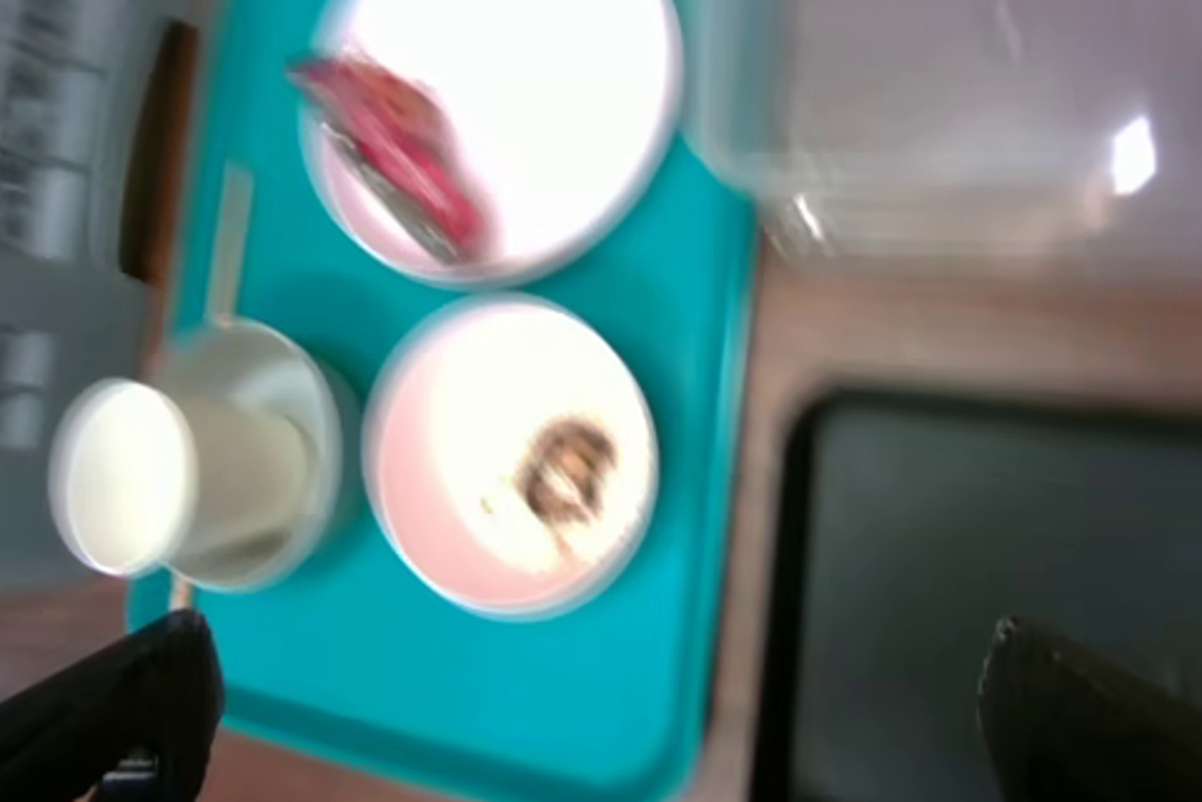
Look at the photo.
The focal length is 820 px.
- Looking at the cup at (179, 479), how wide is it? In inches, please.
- approximately 2.6 inches
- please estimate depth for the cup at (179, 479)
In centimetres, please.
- approximately 31.7 centimetres
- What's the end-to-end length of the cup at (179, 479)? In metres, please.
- approximately 0.104 metres
